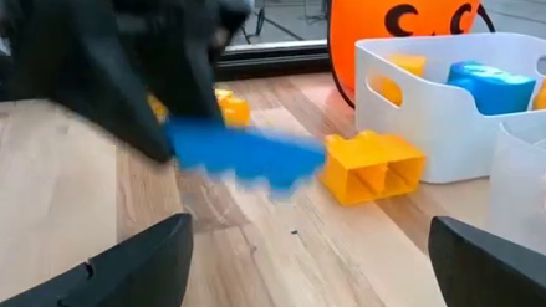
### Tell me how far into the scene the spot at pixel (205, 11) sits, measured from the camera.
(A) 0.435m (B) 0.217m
(B) 0.217m

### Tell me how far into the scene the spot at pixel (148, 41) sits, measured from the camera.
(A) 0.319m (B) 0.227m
(B) 0.227m

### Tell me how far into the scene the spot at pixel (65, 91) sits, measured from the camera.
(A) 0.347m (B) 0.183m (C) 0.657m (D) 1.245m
(B) 0.183m

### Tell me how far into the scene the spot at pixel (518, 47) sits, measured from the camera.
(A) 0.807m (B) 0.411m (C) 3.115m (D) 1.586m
(B) 0.411m

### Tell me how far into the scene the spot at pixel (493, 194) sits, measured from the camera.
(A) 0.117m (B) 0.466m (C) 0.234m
(C) 0.234m

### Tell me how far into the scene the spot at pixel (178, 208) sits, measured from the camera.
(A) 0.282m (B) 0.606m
(A) 0.282m

